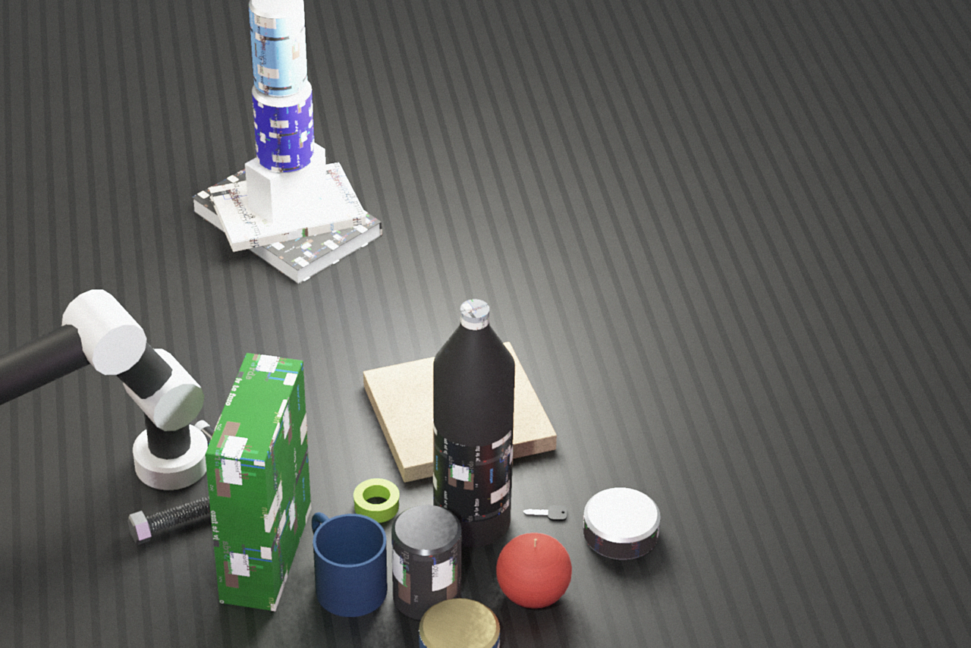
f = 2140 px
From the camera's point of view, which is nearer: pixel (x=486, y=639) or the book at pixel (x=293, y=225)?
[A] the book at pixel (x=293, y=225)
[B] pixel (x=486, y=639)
B
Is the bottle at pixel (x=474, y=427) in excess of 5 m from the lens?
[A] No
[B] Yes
A
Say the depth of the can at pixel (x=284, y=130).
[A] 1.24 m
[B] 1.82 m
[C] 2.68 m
C
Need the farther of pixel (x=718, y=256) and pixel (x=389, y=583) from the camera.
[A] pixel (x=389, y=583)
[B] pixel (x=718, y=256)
B
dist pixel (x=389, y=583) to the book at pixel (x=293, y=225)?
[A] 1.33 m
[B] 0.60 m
B
